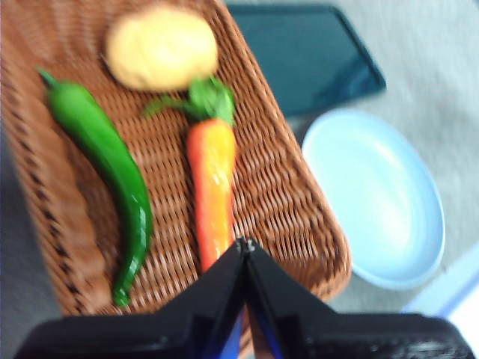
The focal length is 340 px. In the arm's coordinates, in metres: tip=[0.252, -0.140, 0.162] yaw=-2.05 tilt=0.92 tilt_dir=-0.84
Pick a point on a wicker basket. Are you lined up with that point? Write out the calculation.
Wicker basket: at (299, 188)
Where the gripper would land if lowered vertically: (161, 309)
Error right in the picture ≈ 0.095 m
Error up in the picture ≈ 0.093 m
Picture right, in the arm's axes = (cos(yaw), sin(yaw)) = (cos(-2.05), sin(-2.05)) = (-0.461, -0.887)
Picture up, in the arm's axes = (-sin(yaw), cos(yaw)) = (0.887, -0.461)
Move = error right × picture right + error up × picture up = 0.095 × (-0.461, -0.887) + 0.093 × (0.887, -0.461) = (0.039, -0.127) m
Goal = tip + move = (0.252, -0.140) + (0.039, -0.127) = (0.291, -0.267) m
Distance to move = √(0.039² + (-0.127)²) = 0.133 m
Lined up (within 0.02 m)? 0.133 ≥ 0.02, so no
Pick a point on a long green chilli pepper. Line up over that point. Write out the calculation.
Long green chilli pepper: at (105, 160)
Where the gripper would land if lowered vertically: (161, 309)
Error right in the picture ≈ -0.056 m
Error up in the picture ≈ 0.091 m
Picture right, in the arm's axes = (cos(yaw), sin(yaw)) = (cos(-2.05), sin(-2.05)) = (-0.461, -0.887)
Picture up, in the arm's axes = (-sin(yaw), cos(yaw)) = (0.887, -0.461)
Move = error right × picture right + error up × picture up = -0.056 × (-0.461, -0.887) + 0.091 × (0.887, -0.461) = (0.107, 0.008) m
Goal = tip + move = (0.252, -0.140) + (0.107, 0.008) = (0.359, -0.132) m
Distance to move = √(0.107² + 0.008²) = 0.107 m
Lined up before moving (within 0.02 m)? 0.107 ≥ 0.02, so no
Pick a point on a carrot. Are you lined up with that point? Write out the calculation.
Carrot: at (211, 191)
Where the gripper would land if lowered vertically: (161, 309)
Error right in the picture ≈ 0.023 m
Error up in the picture ≈ 0.084 m
Picture right, in the arm's axes = (cos(yaw), sin(yaw)) = (cos(-2.05), sin(-2.05)) = (-0.461, -0.887)
Picture up, in the arm's axes = (-sin(yaw), cos(yaw)) = (0.887, -0.461)
Move = error right × picture right + error up × picture up = 0.023 × (-0.461, -0.887) + 0.084 × (0.887, -0.461) = (0.064, -0.059) m
Goal = tip + move = (0.252, -0.140) + (0.064, -0.059) = (0.316, -0.199) m
Distance to move = √(0.064² + (-0.059)²) = 0.087 m
Lined up (within 0.02 m)? 0.087 ≥ 0.02, so no
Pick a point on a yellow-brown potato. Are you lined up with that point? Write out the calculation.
Yellow-brown potato: at (161, 48)
Where the gripper would land if lowered vertically: (161, 309)
Error right in the picture ≈ -0.033 m
Error up in the picture ≈ 0.179 m
Picture right, in the arm's axes = (cos(yaw), sin(yaw)) = (cos(-2.05), sin(-2.05)) = (-0.461, -0.887)
Picture up, in the arm's axes = (-sin(yaw), cos(yaw)) = (0.887, -0.461)
Move = error right × picture right + error up × picture up = -0.033 × (-0.461, -0.887) + 0.179 × (0.887, -0.461) = (0.174, -0.053) m
Goal = tip + move = (0.252, -0.140) + (0.174, -0.053) = (0.426, -0.193) m
Distance to move = √(0.174² + (-0.053)²) = 0.182 m
Lined up (within 0.02 m)? 0.182 ≥ 0.02, so no
